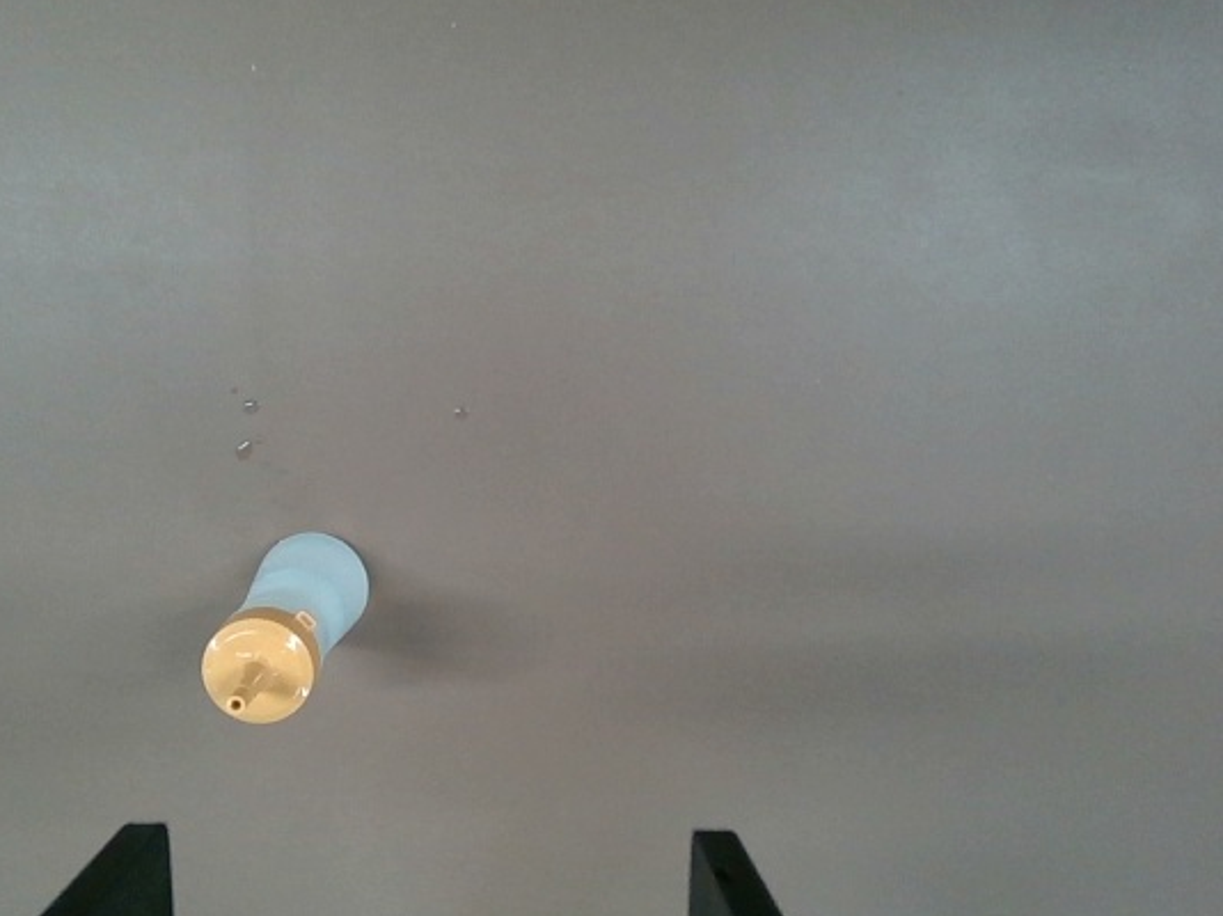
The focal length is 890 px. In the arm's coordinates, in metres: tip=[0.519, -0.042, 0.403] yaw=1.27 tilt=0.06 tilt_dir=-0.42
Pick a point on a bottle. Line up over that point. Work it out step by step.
Bottle: at (310, 589)
Spot straight below the gripper: (477, 509)
Error right in the picture ≈ -0.089 m
Error up in the picture ≈ -0.029 m
Picture right, in the arm's axes = (cos(yaw), sin(yaw)) = (cos(1.27), sin(1.27)) = (0.296, 0.955)
Picture up, in the arm's axes = (-sin(yaw), cos(yaw)) = (-0.955, 0.296)
Move = error right × picture right + error up × picture up = -0.089 × (0.296, 0.955) + (-0.029) × (-0.955, 0.296) = (0.001, -0.094) m
New position = tip + move = (0.519, -0.042) + (0.001, -0.094) = (0.520, -0.136) m
Distance to move = √(0.001² + (-0.094)²) = 0.094 m
Already lined up (within 0.02 m)? 0.094 ≥ 0.02, so no
